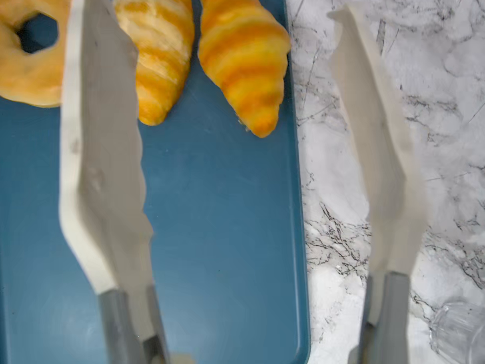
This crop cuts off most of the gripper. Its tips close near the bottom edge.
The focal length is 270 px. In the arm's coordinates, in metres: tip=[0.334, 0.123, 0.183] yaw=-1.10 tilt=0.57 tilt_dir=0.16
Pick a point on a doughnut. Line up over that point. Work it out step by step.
Doughnut: at (1, 0)
Going straight down, the gripper lands at: (233, 276)
Error right in the image ~ -0.180 m
Error up in the image ~ 0.209 m
Image right, in the arm's axes = (cos(yaw), sin(yaw)) = (cos(-1.10), sin(-1.10)) = (0.454, -0.891)
Image up, in the arm's axes = (-sin(yaw), cos(yaw)) = (0.891, 0.454)
Move = error right * image right + error up * image up = -0.180 * (0.454, -0.891) + 0.209 * (0.891, 0.454) = (0.104, 0.255) m
Goal = tip + move = (0.334, 0.123) + (0.104, 0.255) = (0.438, 0.378) m
Distance to move = sqrt(0.104**2 + 0.255**2) = 0.275 m
Lined up before moving (within 0.02 m)? 0.275 >= 0.02, so no
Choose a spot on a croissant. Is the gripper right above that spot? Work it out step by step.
Croissant: at (244, 50)
Going straight down, the gripper lands at: (233, 276)
Error right in the image ~ 0.005 m
Error up in the image ~ 0.178 m
Image right, in the arm's axes = (cos(yaw), sin(yaw)) = (cos(-1.10), sin(-1.10)) = (0.454, -0.891)
Image up, in the arm's axes = (-sin(yaw), cos(yaw)) = (0.891, 0.454)
Move = error right * image right + error up * image up = 0.005 * (0.454, -0.891) + 0.178 * (0.891, 0.454) = (0.161, 0.076) m
Goal = tip + move = (0.334, 0.123) + (0.161, 0.076) = (0.495, 0.199) m
Distance to move = sqrt(0.161**2 + 0.076**2) = 0.178 m
Lined up (within 0.02 m)? 0.178 >= 0.02, so no
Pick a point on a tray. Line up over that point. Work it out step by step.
Tray: at (222, 208)
Going straight down, the gripper lands at: (233, 276)
Error right in the image ~ -0.010 m
Error up in the image ~ 0.060 m
Image right, in the arm's axes = (cos(yaw), sin(yaw)) = (cos(-1.10), sin(-1.10)) = (0.454, -0.891)
Image up, in the arm's axes = (-sin(yaw), cos(yaw)) = (0.891, 0.454)
Move = error right * image right + error up * image up = -0.010 * (0.454, -0.891) + 0.060 * (0.891, 0.454) = (0.049, 0.036) m
Goal = tip + move = (0.334, 0.123) + (0.049, 0.036) = (0.383, 0.159) m
Distance to move = sqrt(0.049**2 + 0.036**2) = 0.061 m
Lined up before moving (within 0.02 m)? 0.061 >= 0.02, so no
